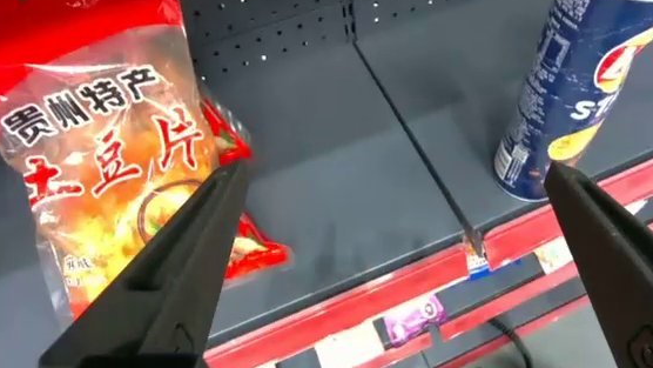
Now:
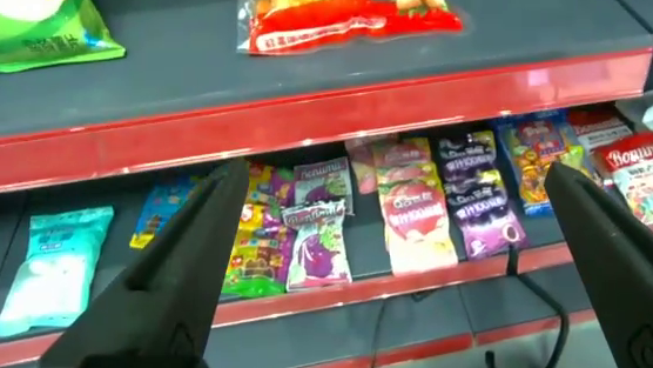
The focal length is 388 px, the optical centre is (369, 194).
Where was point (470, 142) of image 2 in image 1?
hidden
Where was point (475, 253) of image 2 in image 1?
[398, 337]
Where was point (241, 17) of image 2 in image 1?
[63, 303]
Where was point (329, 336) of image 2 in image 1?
out of view
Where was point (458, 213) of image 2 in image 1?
hidden
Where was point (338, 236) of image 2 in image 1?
hidden
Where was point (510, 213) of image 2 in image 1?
hidden
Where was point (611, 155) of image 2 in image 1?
hidden
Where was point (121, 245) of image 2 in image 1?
out of view
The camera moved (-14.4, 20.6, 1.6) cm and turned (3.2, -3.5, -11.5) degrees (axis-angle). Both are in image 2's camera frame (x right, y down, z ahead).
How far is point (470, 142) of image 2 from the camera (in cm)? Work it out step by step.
Match in image 1: hidden, so can't triangulate
Depth ≈ 77.8 cm
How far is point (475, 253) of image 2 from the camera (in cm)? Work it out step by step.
Match in image 1: (398, 337)
Lens distortion: small
With the camera's turn undone = (398, 337) rotated by (-3.2, 3.5, 11.5) degrees = (391, 368)
Parallax in y = 368 − 253 = 115 px
Pixels from centre = 368 − 194 = 174 px
Depth = (focal length × move down − pixels from centre × move ahead) / parallax = (388 × 20.6 − 174 × 1.6) / 115 = (7992.8 − 278.4) / 115 = 7714.4 / 115 = 67.1 cm
